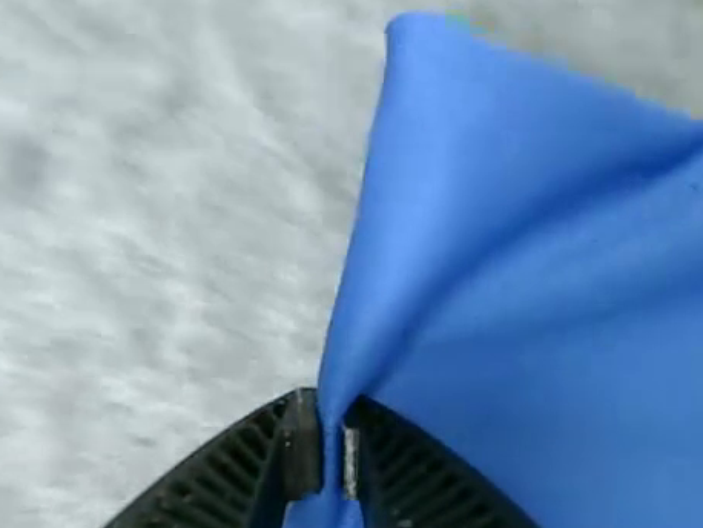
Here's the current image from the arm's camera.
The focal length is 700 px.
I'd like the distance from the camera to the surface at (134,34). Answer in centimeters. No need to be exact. around 14 cm
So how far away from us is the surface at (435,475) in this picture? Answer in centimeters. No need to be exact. around 10 cm
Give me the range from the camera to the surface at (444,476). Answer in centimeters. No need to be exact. around 10 cm
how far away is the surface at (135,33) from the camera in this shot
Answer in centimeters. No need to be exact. around 14 cm
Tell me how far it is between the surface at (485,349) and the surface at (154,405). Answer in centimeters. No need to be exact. around 7 cm
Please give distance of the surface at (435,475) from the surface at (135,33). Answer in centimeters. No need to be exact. around 10 cm
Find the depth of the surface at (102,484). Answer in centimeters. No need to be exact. around 16 cm
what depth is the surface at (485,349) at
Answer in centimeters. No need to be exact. around 15 cm
